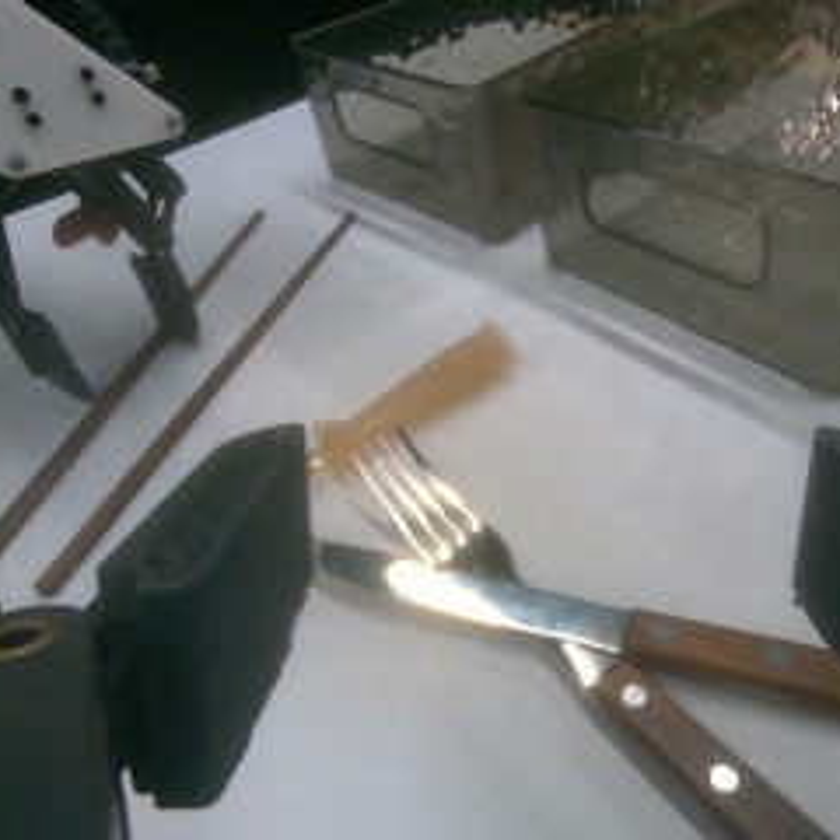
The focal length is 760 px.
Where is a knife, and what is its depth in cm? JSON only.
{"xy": [607, 638], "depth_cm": 19.7}
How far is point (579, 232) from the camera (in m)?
0.315
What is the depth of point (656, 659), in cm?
19.0
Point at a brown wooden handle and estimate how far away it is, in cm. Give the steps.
Location: (771, 666)
Opposite edges: (757, 692), (771, 638)
Size in the image = √((771 − 757)² + (692 − 638)²) = 56 px
Actual size ≈ 1.3 cm
Distance from the camera = focal length × actual size / size in the image = 760 × 1.3 / 56 = 17.6 cm
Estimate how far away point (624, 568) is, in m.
0.222
